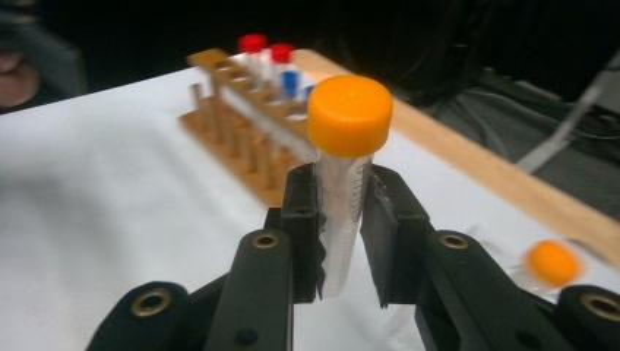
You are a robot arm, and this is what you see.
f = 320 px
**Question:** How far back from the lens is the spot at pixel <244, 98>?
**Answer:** It's roughly 31.2 cm from the lens.

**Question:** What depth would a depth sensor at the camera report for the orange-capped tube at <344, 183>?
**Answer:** Somewhere near 7.9 cm.

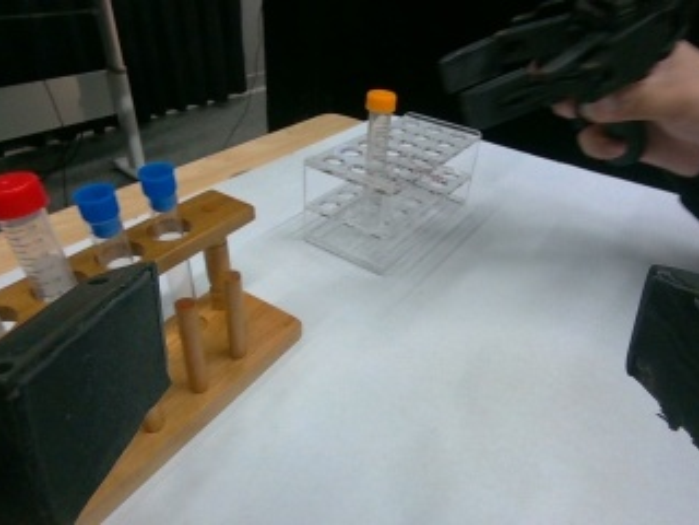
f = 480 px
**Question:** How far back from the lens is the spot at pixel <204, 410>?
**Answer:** It's roughly 24.4 cm from the lens.

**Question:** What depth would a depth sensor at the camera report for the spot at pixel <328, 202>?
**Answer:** Somewhere near 39.3 cm.

